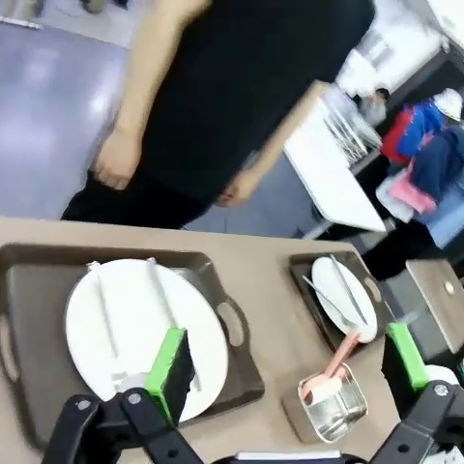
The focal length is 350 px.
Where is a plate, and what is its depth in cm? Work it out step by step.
Location: (325, 275)
Edges: (319, 258), (370, 341)
Apparent span = √((370 − 319)² + (341 − 258)²) = 97 px
True span ≈ 26.2 cm
Depth = focal length × true span / apparent span = 350 × 26.2 / 97 = 94.5 cm
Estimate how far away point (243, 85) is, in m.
0.641
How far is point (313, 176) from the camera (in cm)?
138.0
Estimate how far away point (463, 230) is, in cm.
403.2
